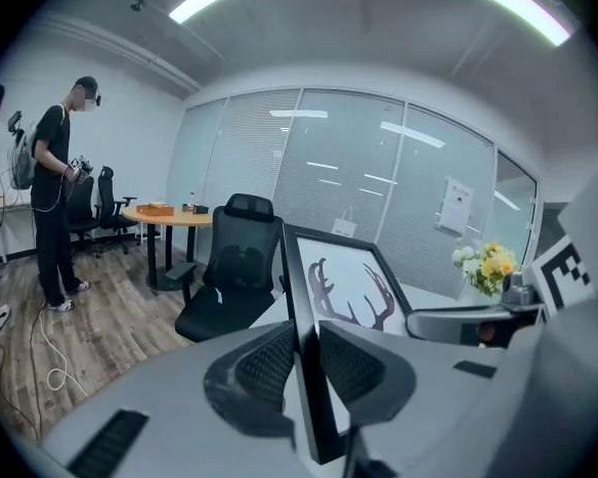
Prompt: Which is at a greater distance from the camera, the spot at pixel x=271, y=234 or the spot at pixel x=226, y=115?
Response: The spot at pixel x=226, y=115.

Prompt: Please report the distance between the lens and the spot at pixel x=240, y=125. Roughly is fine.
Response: 1.7 m.

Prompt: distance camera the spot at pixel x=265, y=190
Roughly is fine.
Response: 1.6 m.

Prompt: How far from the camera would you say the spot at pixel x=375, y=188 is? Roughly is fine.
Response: 1.3 m.

